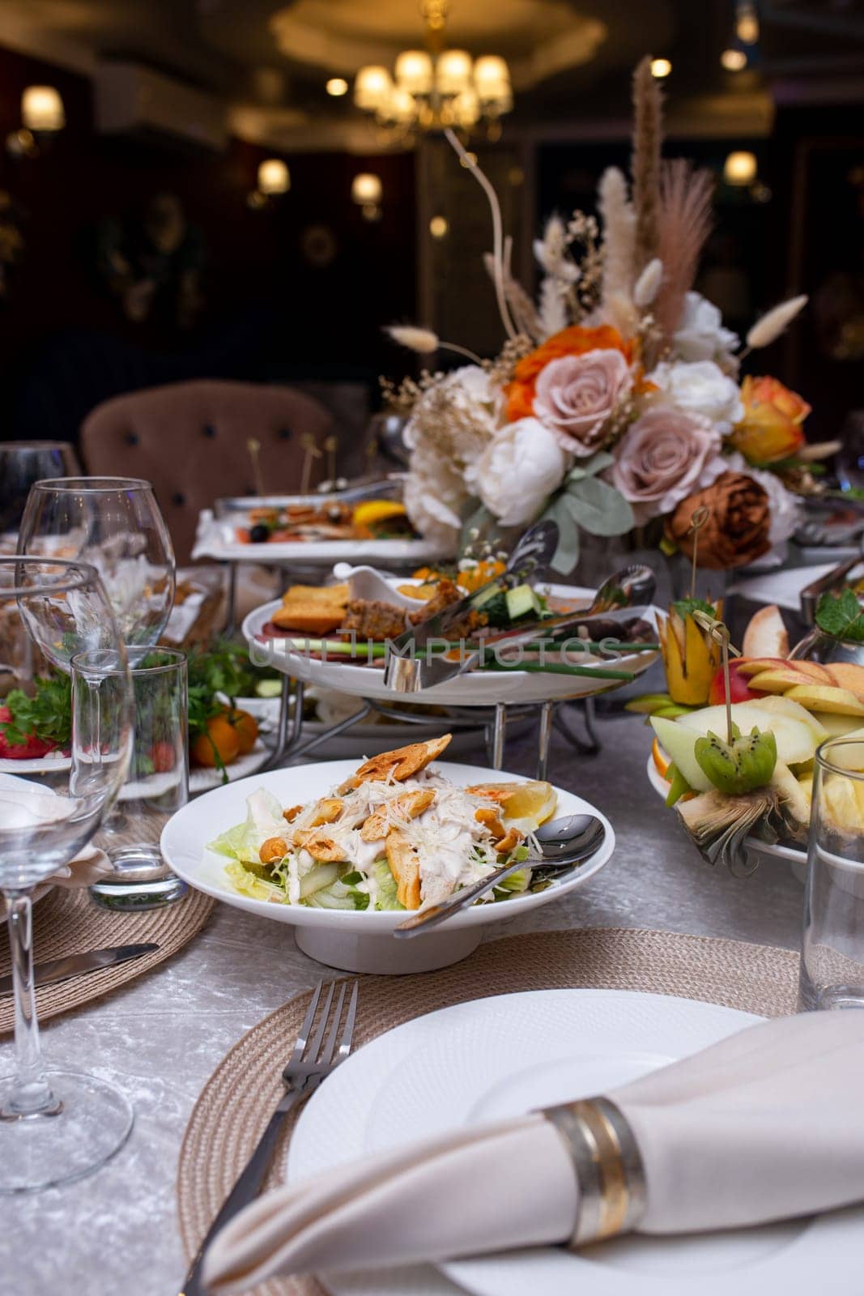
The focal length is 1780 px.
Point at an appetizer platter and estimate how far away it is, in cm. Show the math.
Pixel: (375, 850)
Opposite edges: (164, 854), (611, 846)
Size in pixels = sqrt((611 - 164)**2 + (854 - 846)**2) = 447 px
True size ~ 25.3 cm
Distance = focal length * true size / size in pixels = 1780 * 25.3 / 447 = 100.7 cm
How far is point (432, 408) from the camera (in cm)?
160.0
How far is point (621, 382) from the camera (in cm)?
150.8
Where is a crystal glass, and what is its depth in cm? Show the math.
Pixel: (145, 775)
Opposite edges: (140, 907), (151, 648)
Size in pixels = sqrt((151 - 140)**2 + (907 - 648)**2) = 259 px
True size ~ 16.2 cm
Distance = focal length * true size / size in pixels = 1780 * 16.2 / 259 = 111.3 cm
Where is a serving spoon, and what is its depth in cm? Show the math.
Pixel: (551, 859)
Opposite edges: (393, 933), (600, 822)
Size in pixels = sqrt((600 - 393)**2 + (933 - 822)**2) = 235 px
True size ~ 13.5 cm
Distance = focal length * true size / size in pixels = 1780 * 13.5 / 235 = 102.3 cm
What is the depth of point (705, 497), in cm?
151.1
